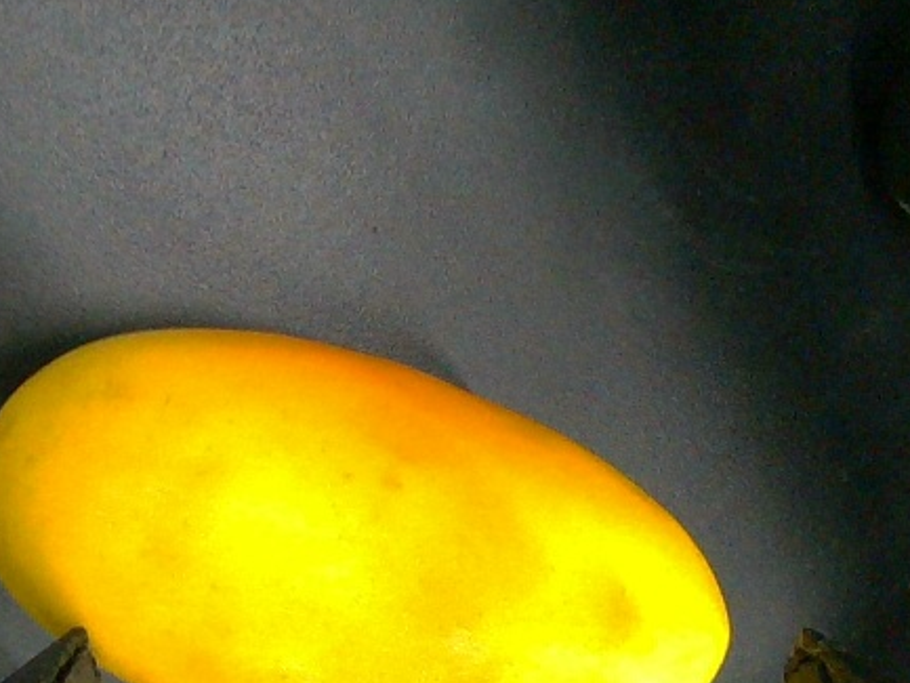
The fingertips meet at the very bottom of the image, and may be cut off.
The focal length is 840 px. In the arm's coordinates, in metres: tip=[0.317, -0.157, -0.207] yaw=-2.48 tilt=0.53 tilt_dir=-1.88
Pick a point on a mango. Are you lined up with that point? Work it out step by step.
Mango: at (345, 543)
Going straight down, the gripper lands at: (409, 641)
Error right in the image ≈ -0.006 m
Error up in the image ≈ 0.011 m
Image right, in the arm's axes = (cos(yaw), sin(yaw)) = (cos(-2.48), sin(-2.48)) = (-0.789, -0.614)
Image up, in the arm's axes = (-sin(yaw), cos(yaw)) = (0.614, -0.789)
Move = error right × image right + error up × image up = -0.006 × (-0.789, -0.614) + 0.011 × (0.614, -0.789) = (0.011, -0.005) m
Goal = tip + move = (0.317, -0.157) + (0.011, -0.005) = (0.328, -0.162) m
Length of the move = √(0.011² + (-0.005)²) = 0.012 m
Lined up (within 0.02 m)? 0.012 < 0.02, so yes
